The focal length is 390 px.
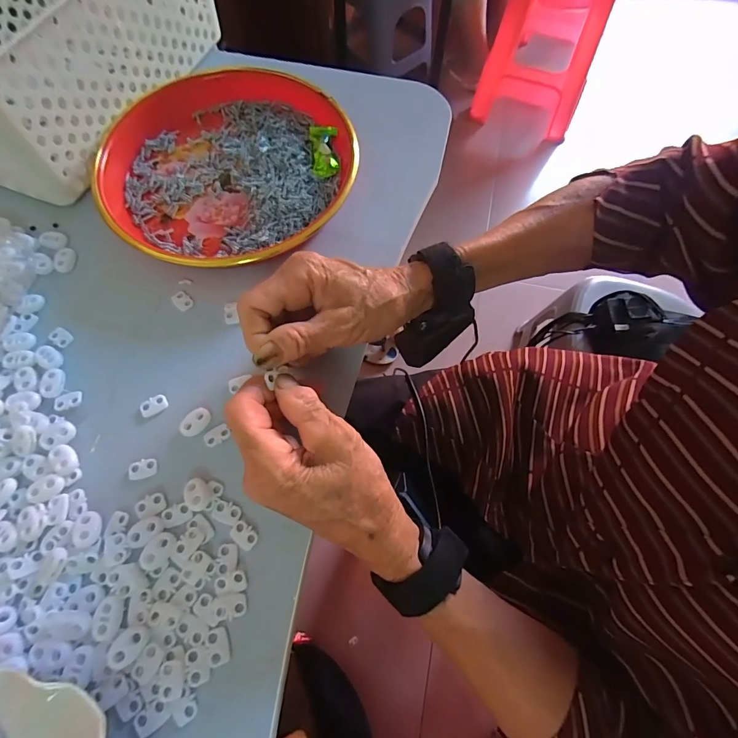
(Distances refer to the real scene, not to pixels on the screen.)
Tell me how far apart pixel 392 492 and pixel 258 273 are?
0.202 metres

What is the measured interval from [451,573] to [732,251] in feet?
0.886

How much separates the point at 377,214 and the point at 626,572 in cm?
54.4

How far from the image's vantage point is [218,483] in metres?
0.258

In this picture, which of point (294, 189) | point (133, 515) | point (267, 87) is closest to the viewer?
point (133, 515)

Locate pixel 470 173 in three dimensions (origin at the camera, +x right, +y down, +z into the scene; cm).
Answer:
(36.8, -70.9, 139.8)

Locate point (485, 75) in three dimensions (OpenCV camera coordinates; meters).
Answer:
(0.414, -1.043, 1.372)

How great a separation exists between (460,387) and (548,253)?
17.5cm

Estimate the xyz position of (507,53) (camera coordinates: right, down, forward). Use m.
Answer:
(0.454, -1.032, 1.265)

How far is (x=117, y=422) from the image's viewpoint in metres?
0.273

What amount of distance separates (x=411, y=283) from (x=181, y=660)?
0.858ft

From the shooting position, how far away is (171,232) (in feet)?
1.081

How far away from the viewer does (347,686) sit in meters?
0.818

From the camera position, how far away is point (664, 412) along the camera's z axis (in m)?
0.234

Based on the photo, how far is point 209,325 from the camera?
303 mm

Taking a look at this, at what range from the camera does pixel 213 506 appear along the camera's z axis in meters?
0.251

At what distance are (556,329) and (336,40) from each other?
1.516 meters

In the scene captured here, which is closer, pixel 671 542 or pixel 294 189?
pixel 671 542

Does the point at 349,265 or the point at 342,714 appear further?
the point at 342,714

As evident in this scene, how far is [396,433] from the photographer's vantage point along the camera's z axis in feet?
1.359

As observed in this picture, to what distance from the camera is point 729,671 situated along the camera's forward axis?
0.173m

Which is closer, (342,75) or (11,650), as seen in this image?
(11,650)

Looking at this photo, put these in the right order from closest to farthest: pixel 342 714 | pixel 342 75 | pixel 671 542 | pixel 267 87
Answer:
pixel 671 542 → pixel 267 87 → pixel 342 75 → pixel 342 714
